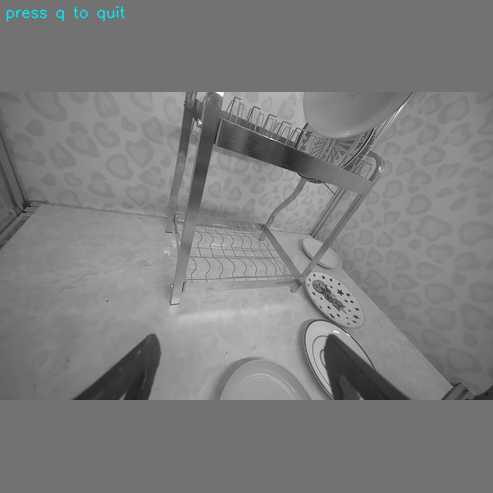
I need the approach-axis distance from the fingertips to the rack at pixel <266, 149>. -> 22.9 centimeters.
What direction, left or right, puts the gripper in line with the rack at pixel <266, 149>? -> Right.
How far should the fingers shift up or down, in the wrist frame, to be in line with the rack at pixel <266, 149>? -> Up by 9.4 centimeters.
